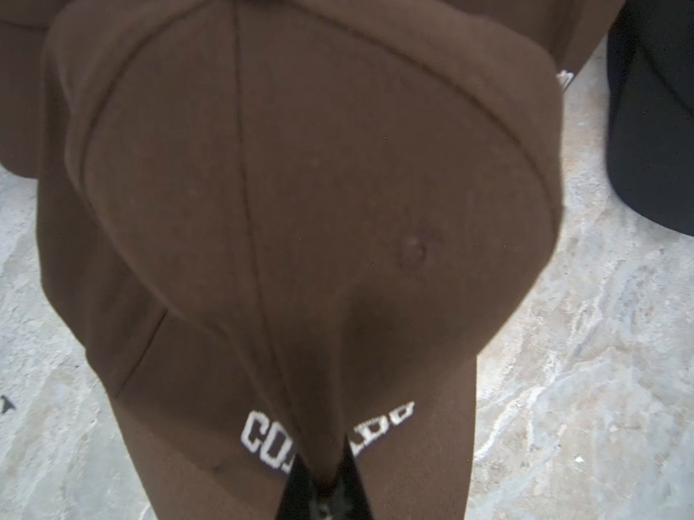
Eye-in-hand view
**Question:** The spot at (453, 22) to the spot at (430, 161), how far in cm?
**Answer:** Approximately 2.6 centimeters.

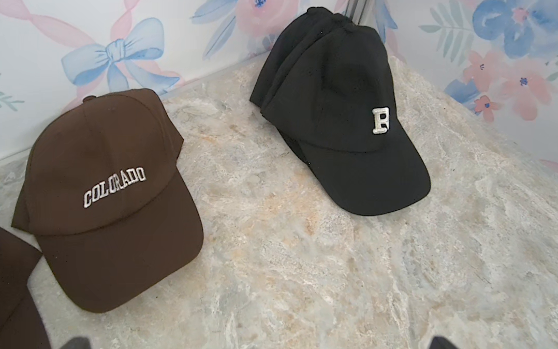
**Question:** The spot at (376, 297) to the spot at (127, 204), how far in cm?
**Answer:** Approximately 28.8 centimeters.

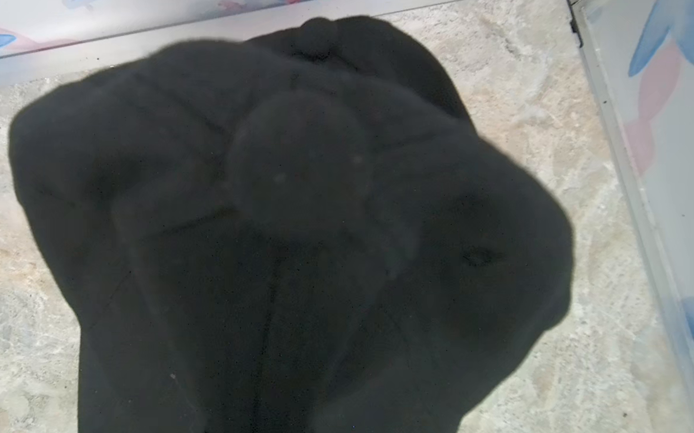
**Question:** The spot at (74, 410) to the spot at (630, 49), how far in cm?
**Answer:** Approximately 45.1 centimeters.

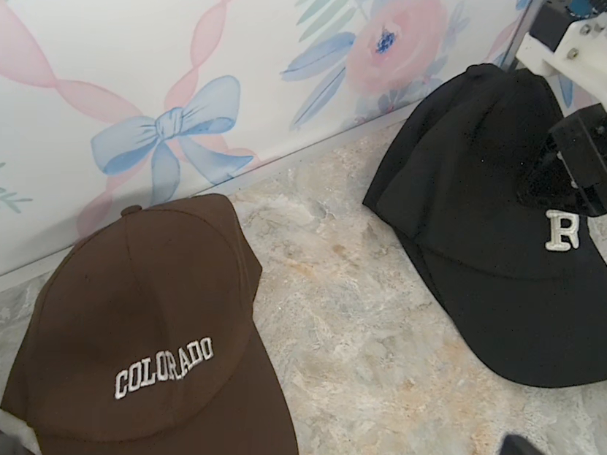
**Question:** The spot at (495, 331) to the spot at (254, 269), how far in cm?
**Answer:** Approximately 19.8 centimeters.

